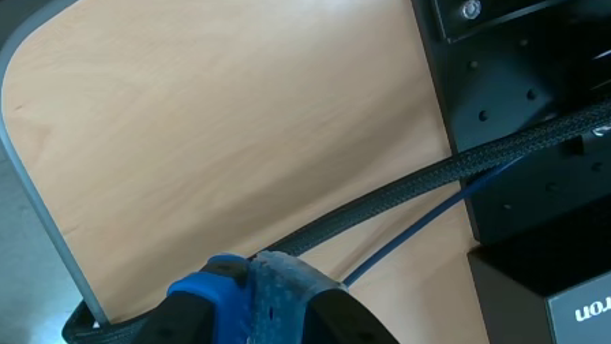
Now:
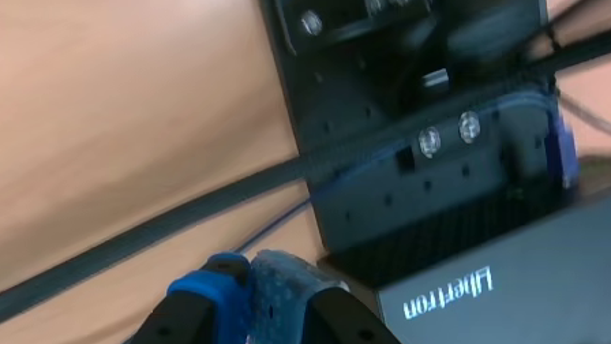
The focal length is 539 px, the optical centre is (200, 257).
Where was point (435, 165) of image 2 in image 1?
[608, 146]
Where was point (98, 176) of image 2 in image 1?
[246, 186]
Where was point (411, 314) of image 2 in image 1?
[583, 317]
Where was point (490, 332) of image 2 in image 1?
out of view
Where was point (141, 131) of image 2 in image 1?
[286, 138]
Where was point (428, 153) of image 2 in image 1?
[601, 133]
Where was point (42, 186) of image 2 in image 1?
[193, 199]
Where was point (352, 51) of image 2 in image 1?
[513, 29]
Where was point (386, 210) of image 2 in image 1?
[547, 197]
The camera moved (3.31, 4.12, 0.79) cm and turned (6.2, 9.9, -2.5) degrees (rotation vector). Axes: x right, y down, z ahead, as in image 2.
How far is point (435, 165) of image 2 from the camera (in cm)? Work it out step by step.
Match in image 1: (608, 146)
Lens distortion: too large to triangulate
Depth ≈ 36.7 cm
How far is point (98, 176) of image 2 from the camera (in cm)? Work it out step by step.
Match in image 1: (246, 186)
Lens distortion: small
With the camera's turn undone = (246, 186) rotated by (-6.2, -9.9, 2.5) degrees = (154, 245)
Parallax in y = 245 - 176 = 69 px
Pixels from centre = 245 - 257 = -12 px
Depth = (focal length * move down - pixels from centre * move ahead) / parallax = (539 * 4.12 - (-12) * 0.79) / 69 = (2220.68 - (-9.48)) / 69 = 2230.16 / 69 = 32.3 cm
